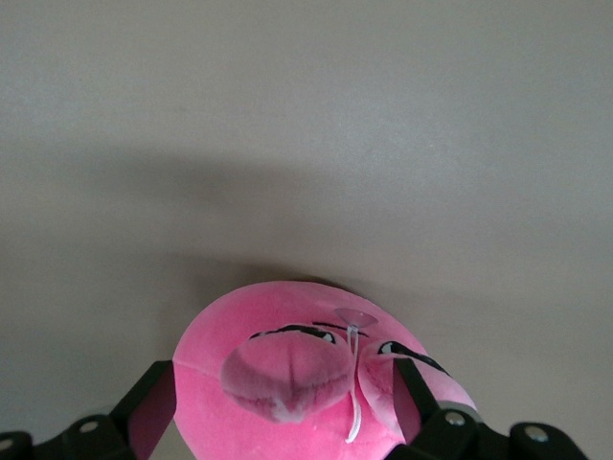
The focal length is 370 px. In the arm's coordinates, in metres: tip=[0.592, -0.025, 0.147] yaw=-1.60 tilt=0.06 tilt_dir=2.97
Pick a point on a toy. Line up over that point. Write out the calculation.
Toy: at (283, 361)
Where the gripper would land: (285, 358)
Gap right in the image ≈ 0.000 m
Gap up in the image ≈ 0.000 m
Image right, in the arm's axes = (cos(yaw), sin(yaw)) = (cos(-1.60), sin(-1.60)) = (-0.029, -1.000)
Image up, in the arm's axes = (-sin(yaw), cos(yaw)) = (1.000, -0.029)
Move = gap right × image right + gap up × image up = 0.000 × (-0.029, -1.000) + 0.000 × (1.000, -0.029) = (0.000, 0.000) m
New position = tip + move = (0.592, -0.025) + (0.000, 0.000) = (0.592, -0.025) m
Length of the move = √(0.000² + 0.000²) = 0.000 m
Already lined up (within 0.02 m)? 0.000 < 0.02, so yes
